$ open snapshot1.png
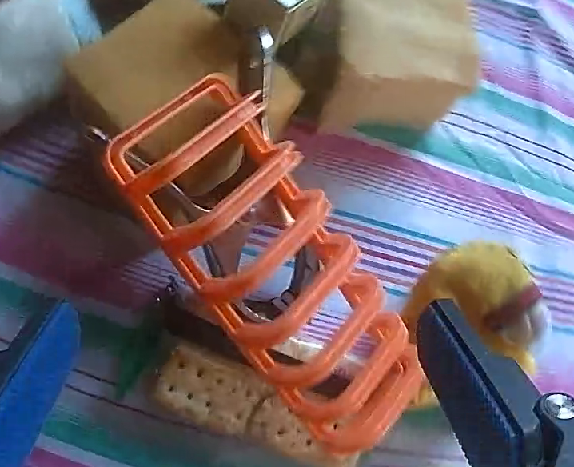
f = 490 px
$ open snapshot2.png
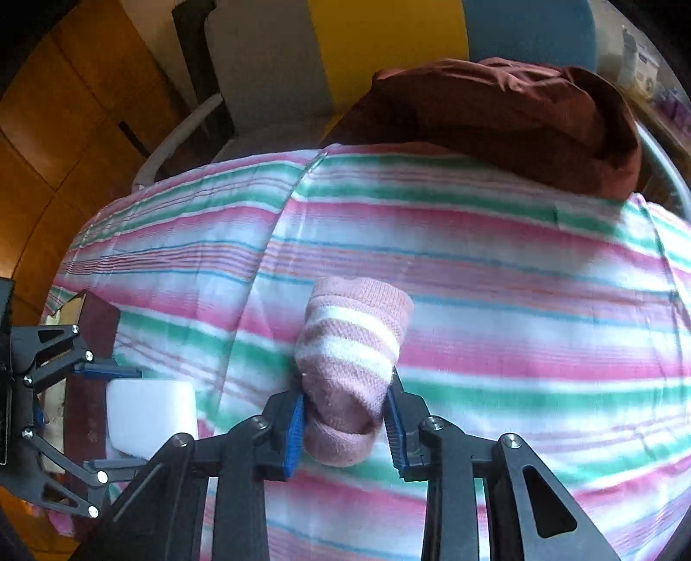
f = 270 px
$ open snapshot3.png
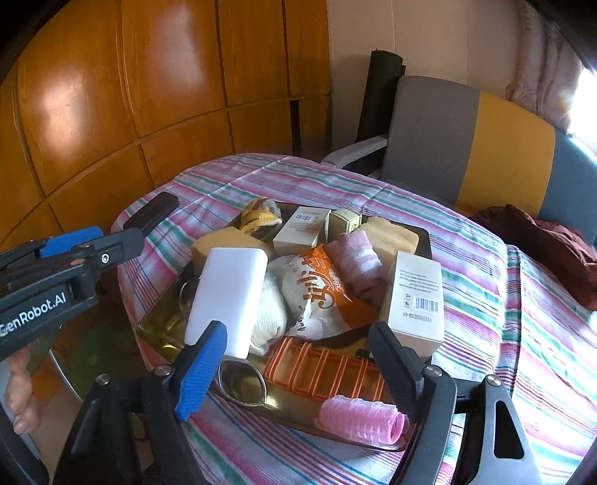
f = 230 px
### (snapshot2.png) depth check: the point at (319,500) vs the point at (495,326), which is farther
point at (495,326)

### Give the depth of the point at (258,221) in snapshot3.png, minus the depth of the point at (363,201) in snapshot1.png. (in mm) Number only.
68

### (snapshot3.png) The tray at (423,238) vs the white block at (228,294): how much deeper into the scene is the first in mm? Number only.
77

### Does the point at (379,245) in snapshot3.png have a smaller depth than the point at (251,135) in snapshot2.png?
yes

